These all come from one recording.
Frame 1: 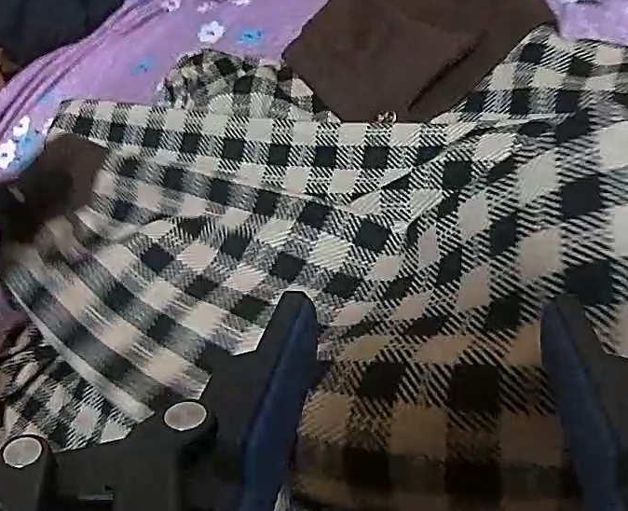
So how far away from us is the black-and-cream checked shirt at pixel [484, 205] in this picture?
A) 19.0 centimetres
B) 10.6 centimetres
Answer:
A) 19.0 centimetres
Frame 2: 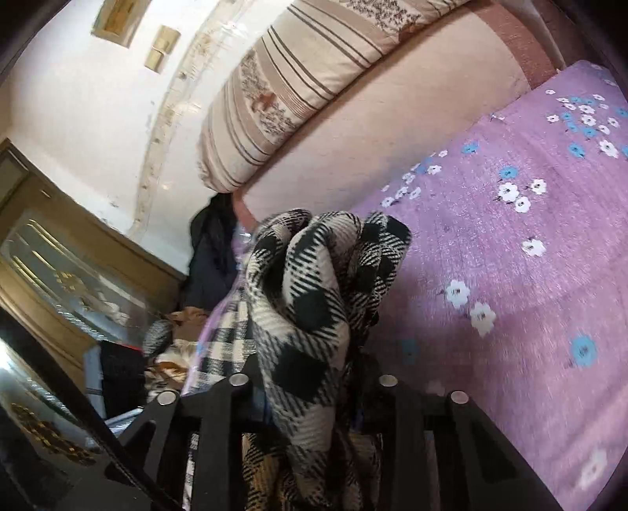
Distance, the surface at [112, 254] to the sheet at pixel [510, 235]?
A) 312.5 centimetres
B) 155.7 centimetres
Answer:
B) 155.7 centimetres
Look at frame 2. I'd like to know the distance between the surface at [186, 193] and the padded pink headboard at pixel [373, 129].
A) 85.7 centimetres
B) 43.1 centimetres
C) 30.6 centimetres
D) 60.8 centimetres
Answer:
A) 85.7 centimetres
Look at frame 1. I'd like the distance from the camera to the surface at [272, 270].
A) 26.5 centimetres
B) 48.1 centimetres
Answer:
A) 26.5 centimetres
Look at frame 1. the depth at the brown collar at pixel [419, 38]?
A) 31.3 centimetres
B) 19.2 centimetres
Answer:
A) 31.3 centimetres
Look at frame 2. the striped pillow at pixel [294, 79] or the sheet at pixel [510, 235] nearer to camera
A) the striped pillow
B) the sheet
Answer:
B) the sheet
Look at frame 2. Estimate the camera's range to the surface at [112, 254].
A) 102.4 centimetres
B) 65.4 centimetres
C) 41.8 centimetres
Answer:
A) 102.4 centimetres
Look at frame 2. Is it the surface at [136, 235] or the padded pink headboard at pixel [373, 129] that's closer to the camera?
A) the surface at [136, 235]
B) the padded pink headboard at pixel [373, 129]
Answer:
B) the padded pink headboard at pixel [373, 129]
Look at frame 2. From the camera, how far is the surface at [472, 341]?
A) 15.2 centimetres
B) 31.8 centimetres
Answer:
A) 15.2 centimetres
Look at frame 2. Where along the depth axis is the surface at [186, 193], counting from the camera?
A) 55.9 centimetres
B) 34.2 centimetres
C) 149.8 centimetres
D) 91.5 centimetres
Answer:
D) 91.5 centimetres
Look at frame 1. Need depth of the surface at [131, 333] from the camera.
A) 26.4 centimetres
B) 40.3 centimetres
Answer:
A) 26.4 centimetres
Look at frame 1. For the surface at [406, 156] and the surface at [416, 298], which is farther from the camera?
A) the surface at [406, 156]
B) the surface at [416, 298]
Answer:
A) the surface at [406, 156]
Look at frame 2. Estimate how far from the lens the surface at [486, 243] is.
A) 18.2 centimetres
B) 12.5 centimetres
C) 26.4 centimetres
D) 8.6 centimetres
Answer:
A) 18.2 centimetres
